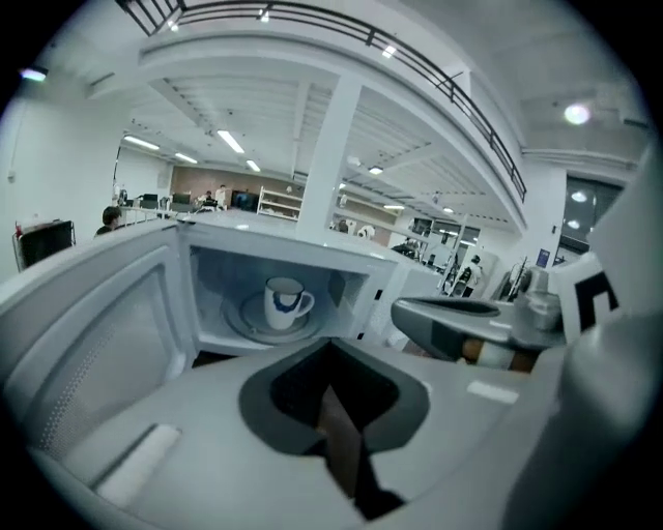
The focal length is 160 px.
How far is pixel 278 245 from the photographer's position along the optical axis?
0.645 ft

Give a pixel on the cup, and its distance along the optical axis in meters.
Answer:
(285, 301), 0.269 meters

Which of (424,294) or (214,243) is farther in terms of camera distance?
(424,294)

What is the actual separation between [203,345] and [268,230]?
230mm

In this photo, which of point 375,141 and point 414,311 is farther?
point 375,141

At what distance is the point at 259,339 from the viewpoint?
26.0 centimetres

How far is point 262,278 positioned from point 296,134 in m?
2.765

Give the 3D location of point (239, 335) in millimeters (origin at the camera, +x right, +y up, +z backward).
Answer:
(-165, -132, -251)

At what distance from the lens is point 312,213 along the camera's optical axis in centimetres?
117.8

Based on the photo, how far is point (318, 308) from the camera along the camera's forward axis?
41.0cm

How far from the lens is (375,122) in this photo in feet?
5.360

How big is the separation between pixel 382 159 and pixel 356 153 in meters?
0.533

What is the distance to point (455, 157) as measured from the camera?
1.395m

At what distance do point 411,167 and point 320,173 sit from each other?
2.526 metres

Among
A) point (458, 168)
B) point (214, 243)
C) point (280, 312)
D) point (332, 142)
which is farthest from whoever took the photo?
point (458, 168)

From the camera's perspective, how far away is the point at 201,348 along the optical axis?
0.210m

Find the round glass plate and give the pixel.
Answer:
(243, 320)

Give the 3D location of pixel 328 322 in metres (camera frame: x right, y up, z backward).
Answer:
(-0.001, -0.140, -0.361)

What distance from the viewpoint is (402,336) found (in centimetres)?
25.8
